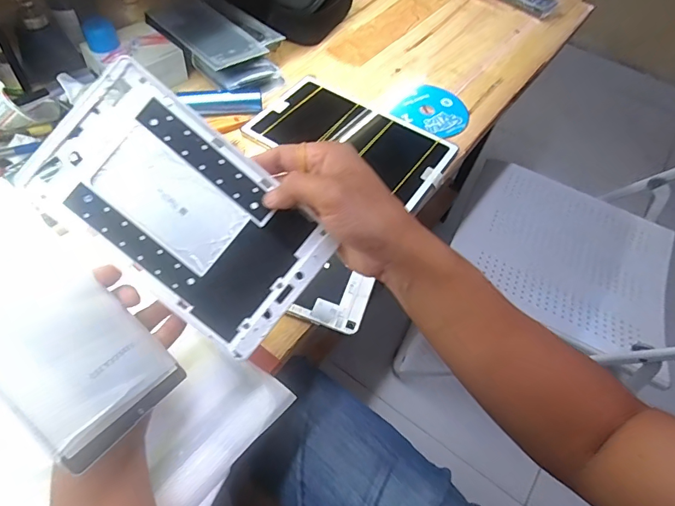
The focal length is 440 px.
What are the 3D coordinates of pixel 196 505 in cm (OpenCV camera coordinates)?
(-10.3, 18.3, 31.1)

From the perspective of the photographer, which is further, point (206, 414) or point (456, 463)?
point (456, 463)

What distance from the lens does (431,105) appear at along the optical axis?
63.5cm

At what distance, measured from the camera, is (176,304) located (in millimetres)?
315

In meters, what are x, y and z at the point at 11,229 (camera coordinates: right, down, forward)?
(-0.213, -0.015, 0.270)

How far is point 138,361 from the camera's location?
0.288m

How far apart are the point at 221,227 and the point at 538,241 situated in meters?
0.730

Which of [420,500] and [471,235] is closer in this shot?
[420,500]

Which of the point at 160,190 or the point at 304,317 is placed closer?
the point at 160,190

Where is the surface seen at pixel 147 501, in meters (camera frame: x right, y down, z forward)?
(-0.120, 0.157, 0.268)

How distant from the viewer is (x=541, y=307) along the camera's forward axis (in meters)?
0.808

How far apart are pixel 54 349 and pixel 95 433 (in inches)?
2.16

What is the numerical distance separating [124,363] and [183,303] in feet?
0.192

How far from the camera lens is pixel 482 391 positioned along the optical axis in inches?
14.03

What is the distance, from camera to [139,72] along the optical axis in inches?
11.81

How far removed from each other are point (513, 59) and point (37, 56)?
27.25 inches

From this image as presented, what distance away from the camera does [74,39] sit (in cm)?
56.1

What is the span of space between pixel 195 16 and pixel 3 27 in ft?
0.780

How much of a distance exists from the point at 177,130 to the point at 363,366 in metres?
0.895

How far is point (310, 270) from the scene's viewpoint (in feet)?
1.090

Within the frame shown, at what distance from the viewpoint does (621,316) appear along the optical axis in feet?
2.693

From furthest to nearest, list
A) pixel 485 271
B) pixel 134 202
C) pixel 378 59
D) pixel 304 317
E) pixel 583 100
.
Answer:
pixel 583 100 → pixel 485 271 → pixel 378 59 → pixel 304 317 → pixel 134 202

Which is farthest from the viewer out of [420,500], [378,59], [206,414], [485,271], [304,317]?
[485,271]
